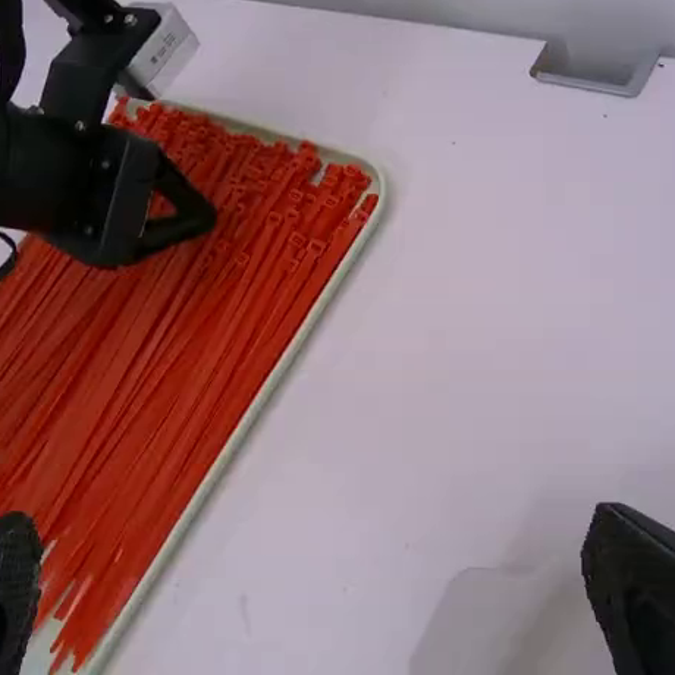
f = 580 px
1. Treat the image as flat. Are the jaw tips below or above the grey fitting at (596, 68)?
Below.
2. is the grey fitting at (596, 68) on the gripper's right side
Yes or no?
yes
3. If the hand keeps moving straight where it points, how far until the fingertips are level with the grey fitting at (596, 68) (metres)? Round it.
Approx. 0.31 metres.
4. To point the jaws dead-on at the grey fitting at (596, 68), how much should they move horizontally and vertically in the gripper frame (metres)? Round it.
Right by 0.17 metres / up by 0.06 metres.
